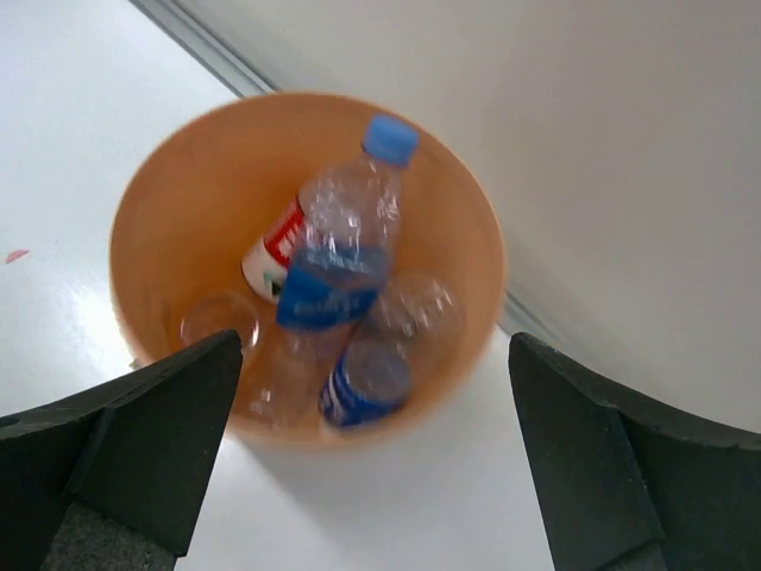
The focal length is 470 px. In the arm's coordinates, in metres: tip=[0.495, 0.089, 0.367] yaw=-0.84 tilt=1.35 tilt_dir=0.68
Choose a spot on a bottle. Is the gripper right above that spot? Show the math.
Bottle: at (389, 145)
Where the gripper would land: (306, 460)
Error right in the picture ≈ 0.020 m
Error up in the picture ≈ 0.148 m
Picture right, in the arm's axes = (cos(yaw), sin(yaw)) = (cos(-0.84), sin(-0.84)) = (0.667, -0.745)
Picture up, in the arm's axes = (-sin(yaw), cos(yaw)) = (0.745, 0.667)
Move = error right × picture right + error up × picture up = 0.020 × (0.667, -0.745) + 0.148 × (0.745, 0.667) = (0.124, 0.084) m
Goal = tip + move = (0.495, 0.089) + (0.124, 0.084) = (0.619, 0.173) m
Distance to move = √(0.124² + 0.084²) = 0.150 m
Lined up (within 0.02 m)? 0.150 ≥ 0.02, so no
